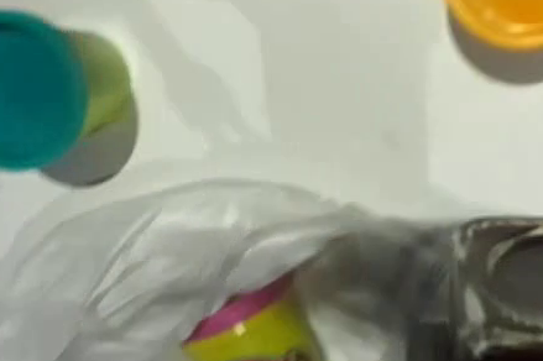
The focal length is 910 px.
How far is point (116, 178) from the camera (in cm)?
35.4
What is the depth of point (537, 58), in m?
0.319
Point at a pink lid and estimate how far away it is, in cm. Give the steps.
Position in the image: (254, 302)
Edge pixels: (186, 339), (291, 279)
Apparent size = sqrt((291 - 186)^2 + (339 - 279)^2) = 121 px
Real size ≈ 4.2 cm
Depth = focal length * real size / apparent size = 910 * 4.2 / 121 = 31.6 cm
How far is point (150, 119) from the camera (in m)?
0.345
